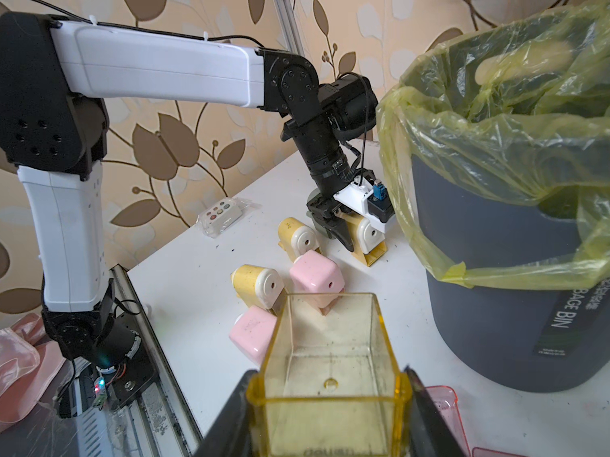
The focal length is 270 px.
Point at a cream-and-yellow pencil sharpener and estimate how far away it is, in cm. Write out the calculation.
Location: (299, 241)
Edge pixels: (278, 243), (315, 231)
Apparent span = √((315 - 278)² + (243 - 231)²) = 39 px
Actual span ≈ 6.9 cm
Depth = focal length · actual span / apparent span = 270 · 6.9 / 39 = 47.8 cm
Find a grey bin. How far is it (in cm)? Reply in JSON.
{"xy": [489, 322], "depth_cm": 23.4}
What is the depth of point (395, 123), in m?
0.187
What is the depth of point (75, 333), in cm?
38.6
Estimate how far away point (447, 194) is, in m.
0.177
